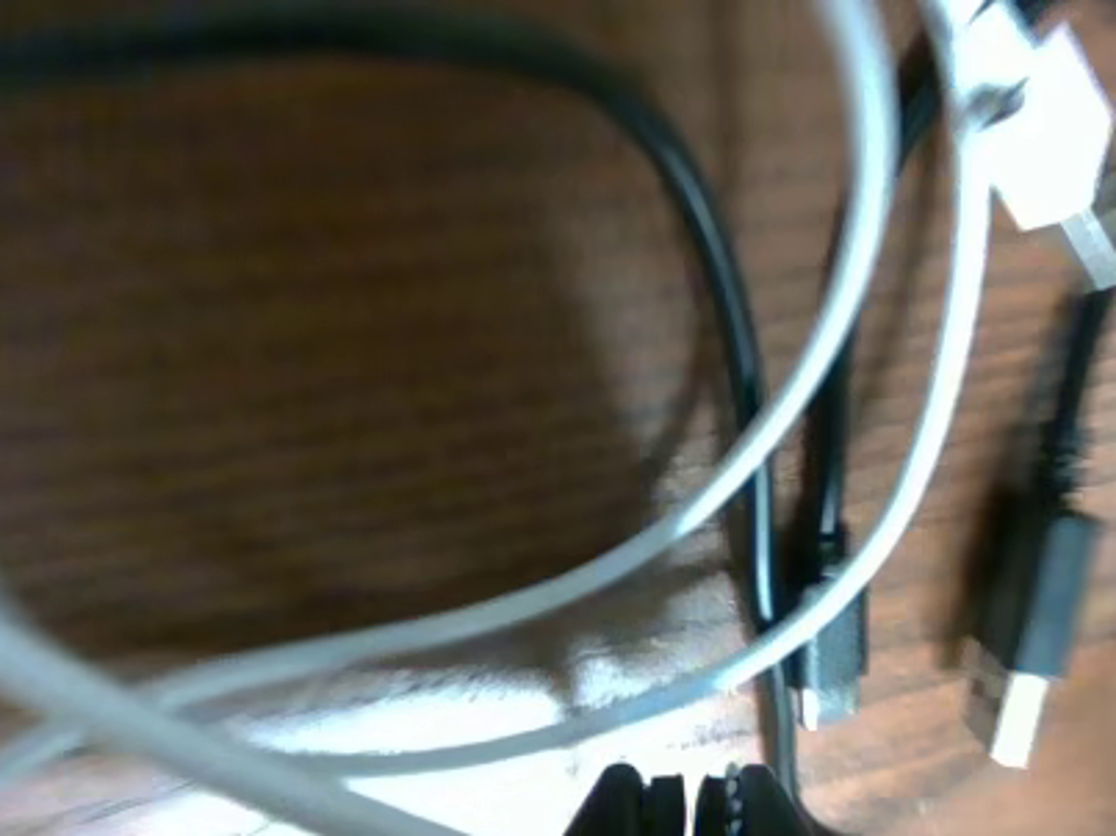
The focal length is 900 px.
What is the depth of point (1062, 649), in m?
0.122
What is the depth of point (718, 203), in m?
0.093
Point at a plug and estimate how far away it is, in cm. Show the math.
Location: (1045, 535)
Endpoints: (975, 612), (1072, 636)
Apparent span = sqrt((1072 - 975)^2 + (636 - 612)^2) = 100 px
Physical span ≈ 1.3 cm
Depth = focal length * physical span / apparent span = 900 * 1.3 / 100 = 11.7 cm
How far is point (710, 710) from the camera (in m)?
0.118
